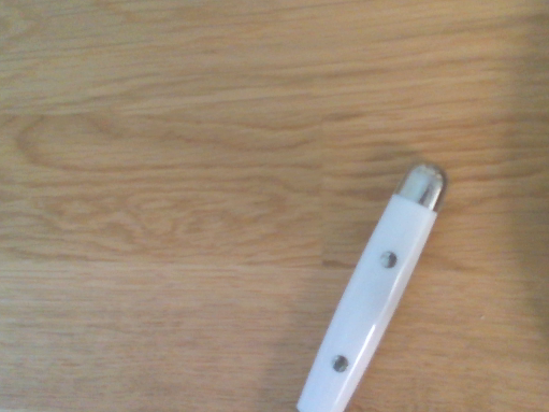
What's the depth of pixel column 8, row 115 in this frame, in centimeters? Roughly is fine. 23
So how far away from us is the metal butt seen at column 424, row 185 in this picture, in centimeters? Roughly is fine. 19
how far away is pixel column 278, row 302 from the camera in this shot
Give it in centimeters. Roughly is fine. 21
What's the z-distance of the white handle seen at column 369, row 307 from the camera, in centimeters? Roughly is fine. 19
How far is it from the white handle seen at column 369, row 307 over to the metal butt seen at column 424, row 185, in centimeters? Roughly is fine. 4
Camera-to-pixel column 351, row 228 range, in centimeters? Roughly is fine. 21
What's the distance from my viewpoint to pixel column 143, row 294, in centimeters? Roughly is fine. 22
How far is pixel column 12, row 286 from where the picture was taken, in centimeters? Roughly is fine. 22
